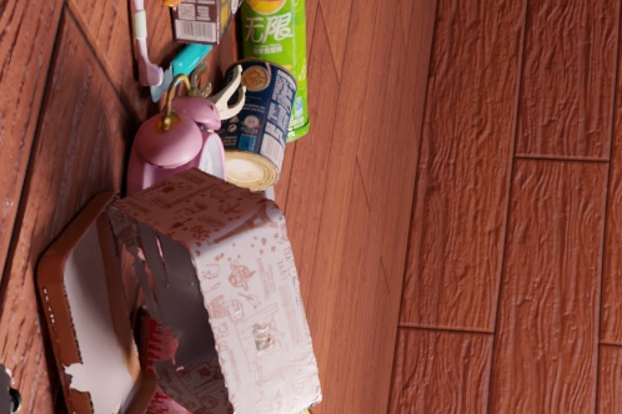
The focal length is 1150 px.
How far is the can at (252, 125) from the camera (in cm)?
113.5
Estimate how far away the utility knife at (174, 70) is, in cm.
100.5
